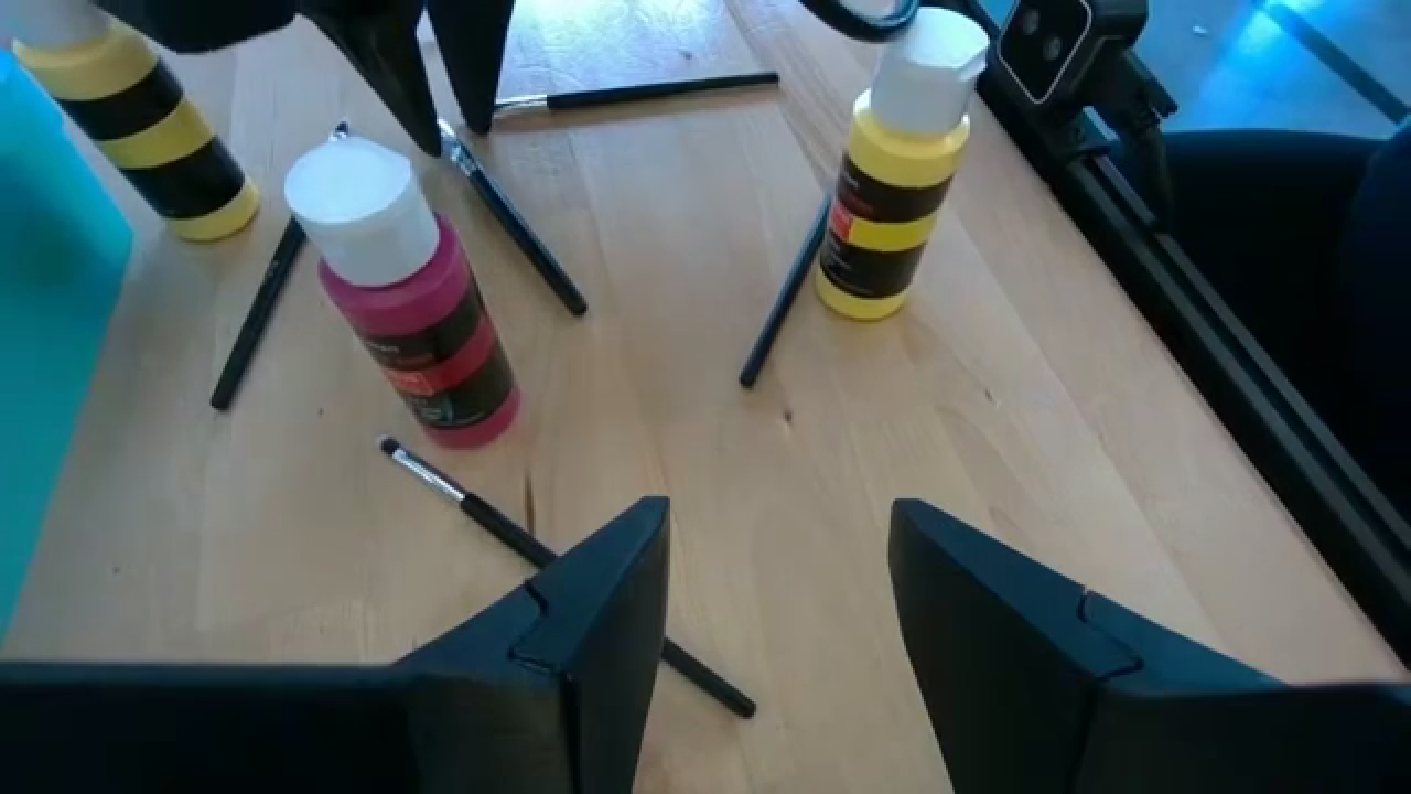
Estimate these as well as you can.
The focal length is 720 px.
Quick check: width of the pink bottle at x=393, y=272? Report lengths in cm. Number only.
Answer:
3.1
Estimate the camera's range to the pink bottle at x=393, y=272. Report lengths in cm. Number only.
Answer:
16.4
